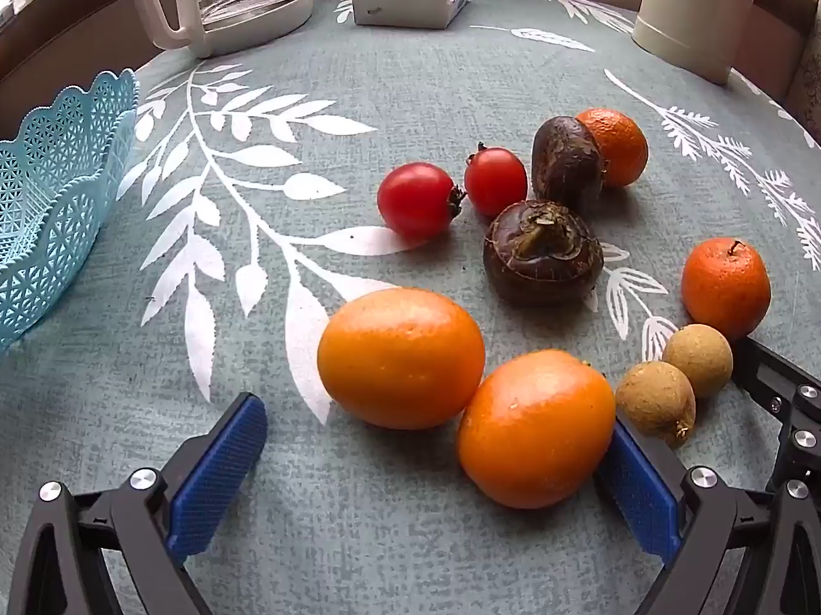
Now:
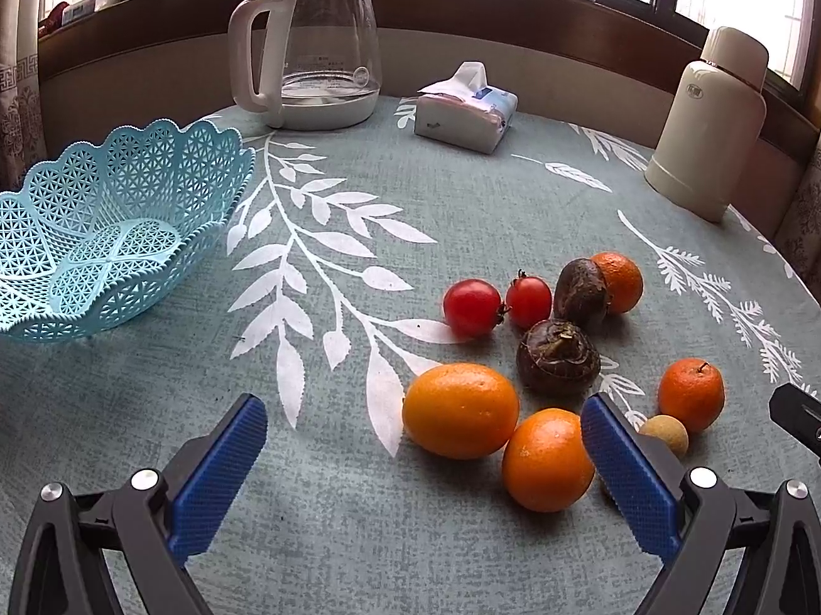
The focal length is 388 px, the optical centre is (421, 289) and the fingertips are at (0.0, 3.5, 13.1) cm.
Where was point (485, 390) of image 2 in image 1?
[417, 338]
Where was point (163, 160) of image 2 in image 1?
[76, 128]
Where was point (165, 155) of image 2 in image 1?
[76, 122]
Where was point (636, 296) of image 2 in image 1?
[641, 162]
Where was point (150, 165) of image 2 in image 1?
[65, 138]
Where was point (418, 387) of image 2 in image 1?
[328, 335]
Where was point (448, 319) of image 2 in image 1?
[388, 221]
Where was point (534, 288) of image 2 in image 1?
[499, 162]
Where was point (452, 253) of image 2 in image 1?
[396, 138]
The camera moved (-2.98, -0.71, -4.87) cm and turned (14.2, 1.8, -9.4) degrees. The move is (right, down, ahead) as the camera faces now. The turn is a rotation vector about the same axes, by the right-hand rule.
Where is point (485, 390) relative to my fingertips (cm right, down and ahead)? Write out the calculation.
Same point in image 1: (417, 338)
Lens distortion: small
Corrected for the turn = (417, 338) rotated by (-14.2, -1.8, 9.4) degrees = (387, 438)
Parallax in x = 387 - 485 = -98 px
Pixels from centre = 387 - 421 = -34 px
Depth = (focal length × move right - pixels from centre × move ahead) / parallax = (388 × (-2.98) - (-34) × (-4.87)) / (-98) = (-1156.24 - 165.58) / (-98) = -1321.82 / (-98) = 13.5 cm
Right of the camera ≈ 2.3 cm
Down from the camera ≈ 3.7 cm
From the fingertips = (right, down, depth) - fingertips = (2.3, 3.7, 13.5) - (0.0, 3.5, 13.1) = (2.3, 0.2, 0.4) cm
Between the fingers? maybe
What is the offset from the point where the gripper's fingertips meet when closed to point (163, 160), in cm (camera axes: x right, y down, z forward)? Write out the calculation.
Same point in image 1: (76, 128)
Lens distortion: too large to triangulate
Estimated depth ≈ 23.7 cm
Right of the camera ≈ -19.8 cm
Down from the camera ≈ -9.9 cm
From the fingertips = (right, down, depth) - fingertips = (-19.8, -9.9, 23.7) - (0.0, 3.5, 13.1) = (-19.8, -13.4, 10.6) cm
Between the fingers? no
